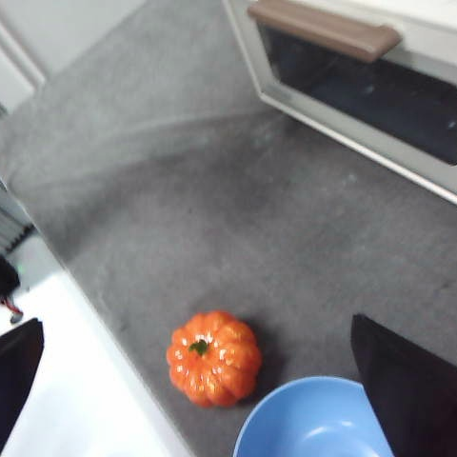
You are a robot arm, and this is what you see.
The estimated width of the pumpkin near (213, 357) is 8 cm.
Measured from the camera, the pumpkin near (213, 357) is 36 cm away.
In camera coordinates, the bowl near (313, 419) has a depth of 34 cm.
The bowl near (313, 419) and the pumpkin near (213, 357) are 9 cm apart.
